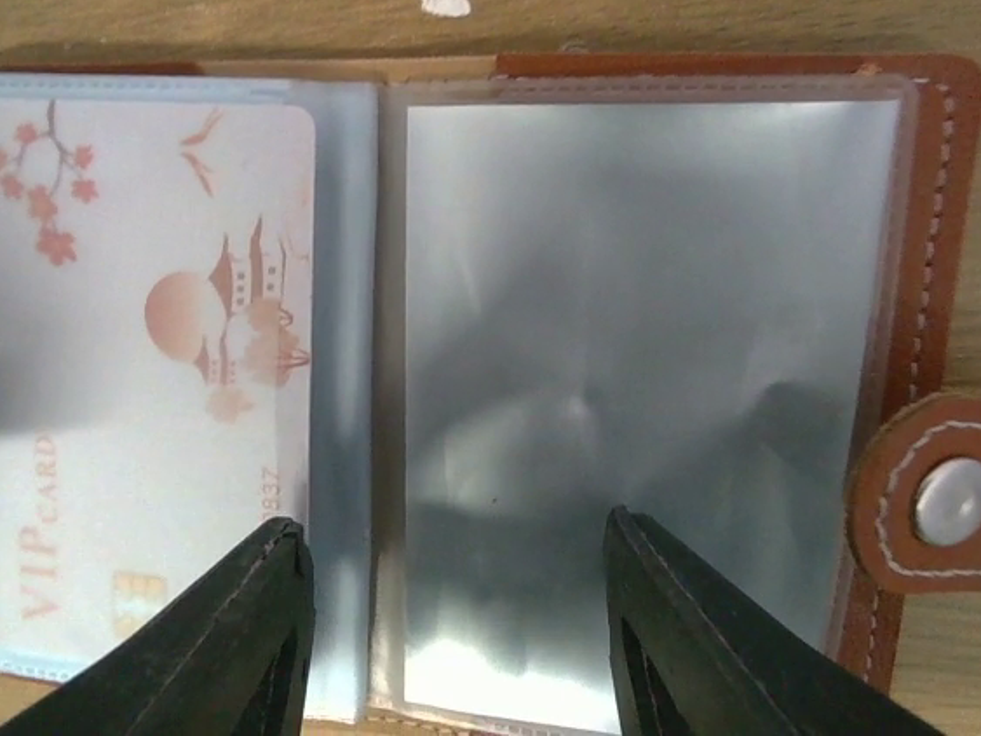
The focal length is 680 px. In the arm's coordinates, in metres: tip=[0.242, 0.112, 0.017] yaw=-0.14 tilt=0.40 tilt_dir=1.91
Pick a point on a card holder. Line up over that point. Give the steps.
Card holder: pixel (636, 278)
Going straight down, the gripper lands at: (463, 544)
Error right in the picture ≈ 0.024 m
Error up in the picture ≈ 0.039 m
Picture right, in the arm's axes = (cos(yaw), sin(yaw)) = (cos(-0.14), sin(-0.14)) = (0.990, -0.140)
Picture up, in the arm's axes = (-sin(yaw), cos(yaw)) = (0.140, 0.990)
Move = error right × picture right + error up × picture up = 0.024 × (0.990, -0.140) + 0.039 × (0.140, 0.990) = (0.029, 0.035) m
Target = tip + move = (0.242, 0.112) + (0.029, 0.035) = (0.271, 0.147) m
Distance to move = √(0.029² + 0.035²) = 0.045 m
Lined up before moving (within 0.02 m)? 0.045 ≥ 0.02, so no
